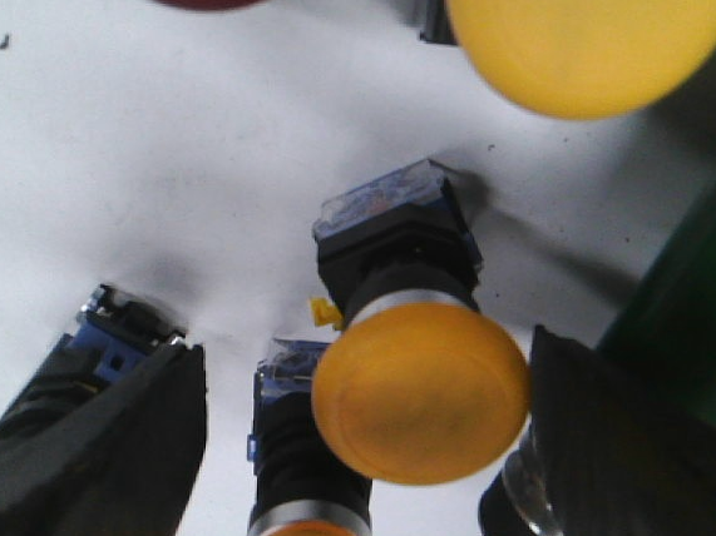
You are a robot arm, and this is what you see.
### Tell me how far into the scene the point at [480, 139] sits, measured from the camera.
~162 millimeters

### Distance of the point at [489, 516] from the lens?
~140 millimeters

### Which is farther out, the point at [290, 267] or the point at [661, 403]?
the point at [290, 267]

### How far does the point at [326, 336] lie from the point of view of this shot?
~191 millimeters

